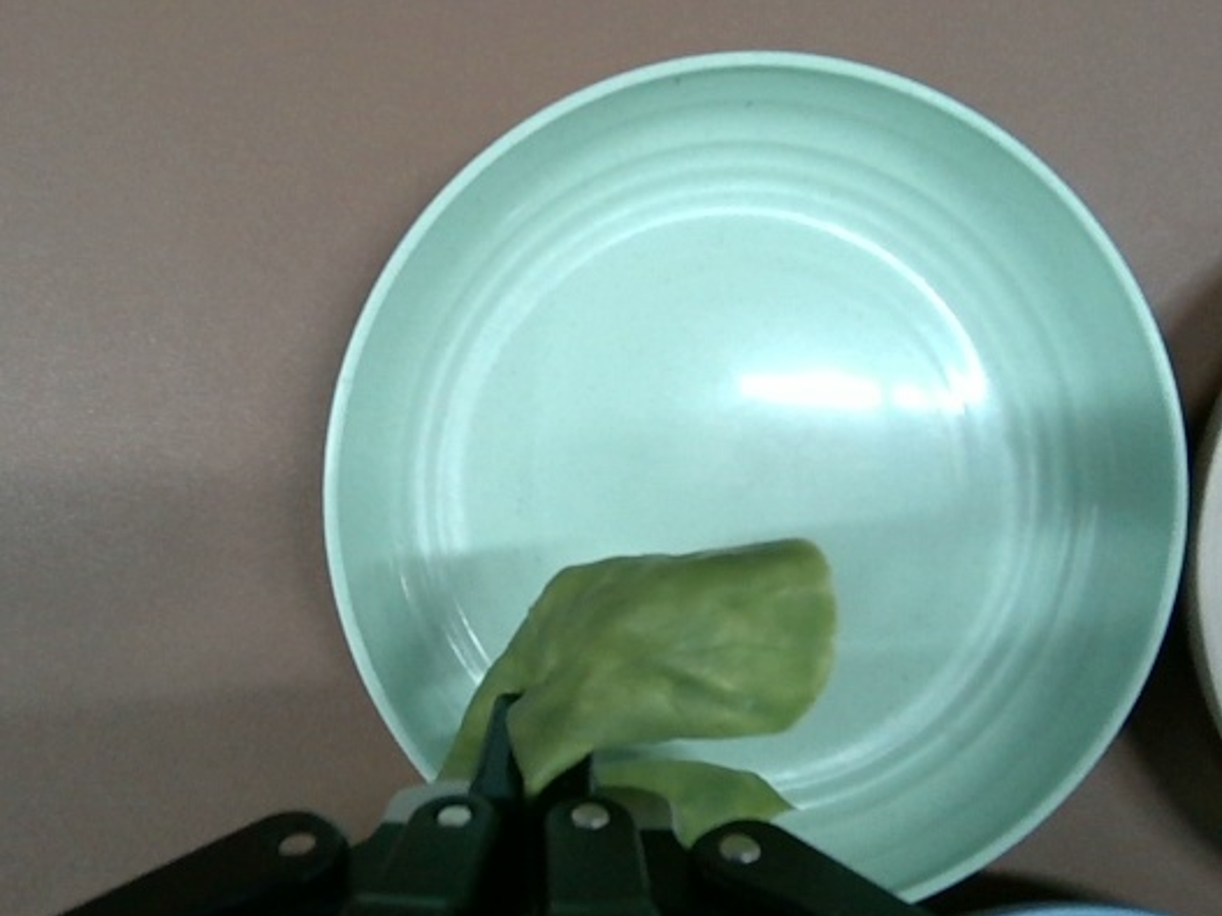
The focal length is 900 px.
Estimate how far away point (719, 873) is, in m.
0.106
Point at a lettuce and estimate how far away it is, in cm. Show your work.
Pixel: (664, 648)
Edge pixels: (516, 632), (807, 709)
Size in pixels = sqrt((807 - 516)^2 + (709 - 632)^2) = 301 px
Real size ≈ 4.9 cm
Distance from the camera = focal length * real size / size in pixels = 900 * 4.9 / 301 = 14.7 cm
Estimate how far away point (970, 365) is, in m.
0.225
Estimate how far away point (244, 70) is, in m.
0.217
